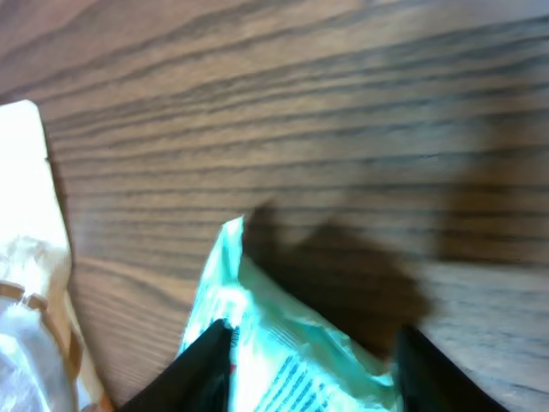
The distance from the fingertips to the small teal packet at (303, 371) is 0.011m.
